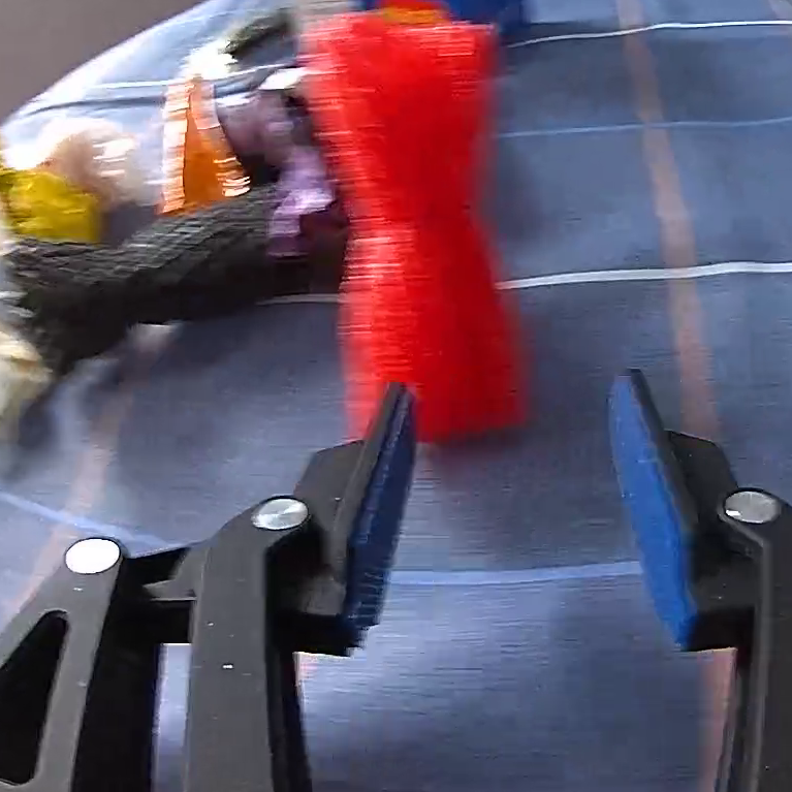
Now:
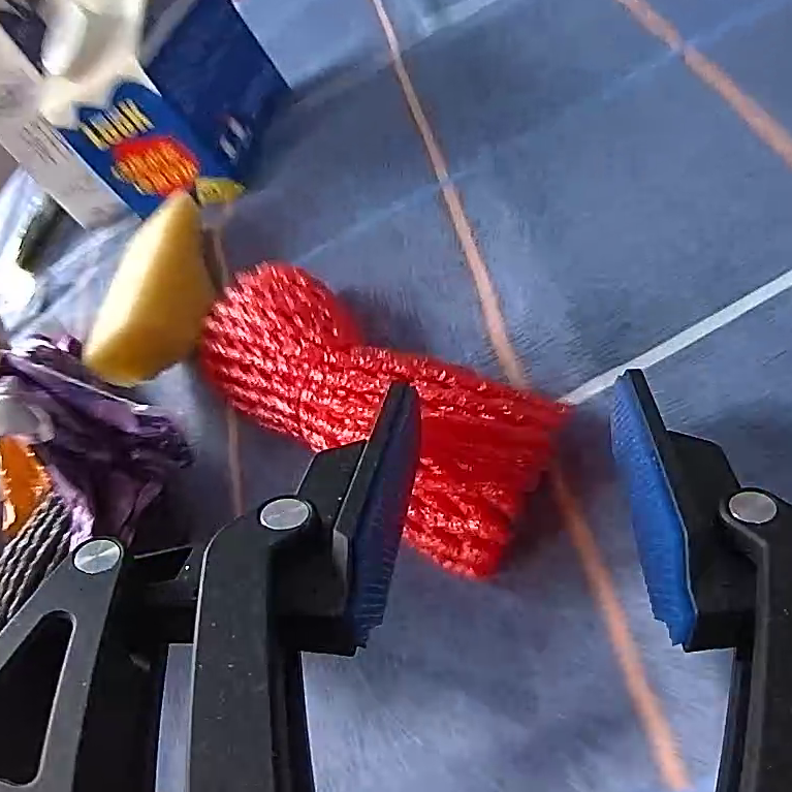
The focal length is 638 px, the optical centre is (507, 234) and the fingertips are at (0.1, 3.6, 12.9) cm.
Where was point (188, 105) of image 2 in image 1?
out of view
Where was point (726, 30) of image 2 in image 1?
out of view
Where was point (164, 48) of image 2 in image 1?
out of view
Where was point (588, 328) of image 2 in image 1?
[743, 236]
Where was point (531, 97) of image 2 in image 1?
[730, 99]
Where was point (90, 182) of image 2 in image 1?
[341, 10]
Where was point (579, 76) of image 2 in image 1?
[771, 99]
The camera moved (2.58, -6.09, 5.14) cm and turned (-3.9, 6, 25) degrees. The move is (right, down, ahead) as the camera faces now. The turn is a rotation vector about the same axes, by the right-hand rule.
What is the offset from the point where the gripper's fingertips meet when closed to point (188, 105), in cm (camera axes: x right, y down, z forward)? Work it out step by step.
In image 1: out of view, so can't triangulate
Depth by eye ≈ 22.5 cm
Right of the camera ≈ -12.5 cm
Down from the camera ≈ -5.0 cm
From the fingertips = (right, down, depth) - fingertips = (-12.5, -5.0, 22.5) - (0.1, 3.6, 12.9) = (-12.6, -8.6, 9.6) cm
If I closed now, would that point be between the fingertips? no
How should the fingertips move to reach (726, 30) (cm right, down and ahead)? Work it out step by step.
In image 1: out of view, so can't triangulate
Depth by eye ≈ 19.7 cm
Right of the camera ≈ 7.3 cm
Down from the camera ≈ -6.8 cm
From the fingertips = (right, down, depth) - fingertips = (7.3, -6.8, 19.7) - (0.1, 3.6, 12.9) = (7.2, -10.4, 6.8) cm
If I closed now, would that point be between the fingertips? no
